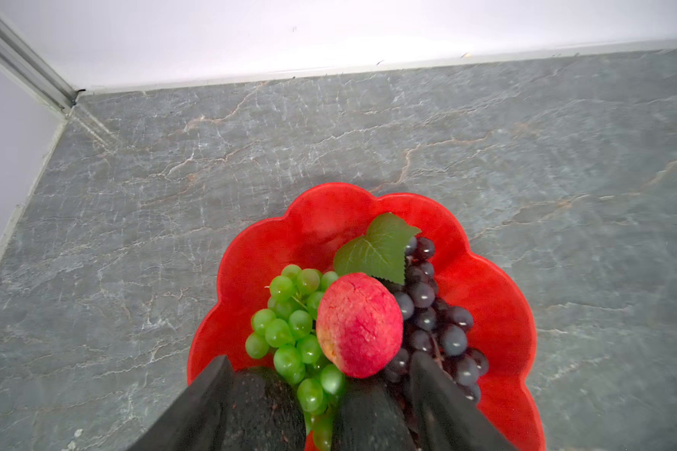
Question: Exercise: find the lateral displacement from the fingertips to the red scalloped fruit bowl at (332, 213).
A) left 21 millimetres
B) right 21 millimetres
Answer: B)

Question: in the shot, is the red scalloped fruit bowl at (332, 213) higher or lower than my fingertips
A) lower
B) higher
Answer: B)

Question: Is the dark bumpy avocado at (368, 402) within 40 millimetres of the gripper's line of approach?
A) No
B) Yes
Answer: A)

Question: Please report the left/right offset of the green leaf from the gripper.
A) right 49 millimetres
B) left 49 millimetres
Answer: A)

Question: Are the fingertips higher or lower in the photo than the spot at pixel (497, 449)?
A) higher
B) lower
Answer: A)

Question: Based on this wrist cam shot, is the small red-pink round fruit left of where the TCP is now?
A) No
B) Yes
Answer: A)

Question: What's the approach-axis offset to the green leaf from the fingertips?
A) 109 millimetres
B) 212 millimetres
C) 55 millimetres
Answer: A)

